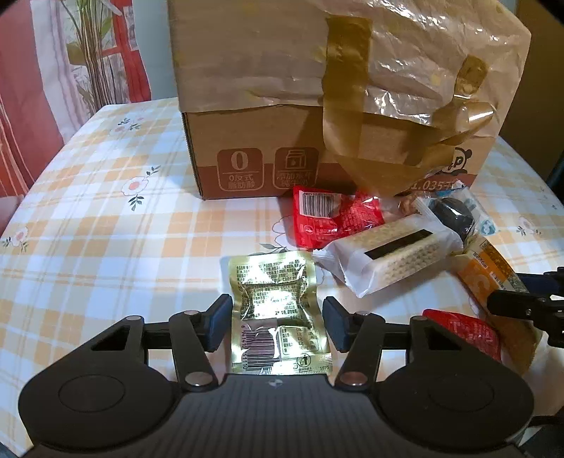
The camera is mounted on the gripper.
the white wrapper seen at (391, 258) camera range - 152 mm.
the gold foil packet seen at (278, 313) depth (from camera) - 138 mm.
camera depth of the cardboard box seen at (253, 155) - 195 mm.
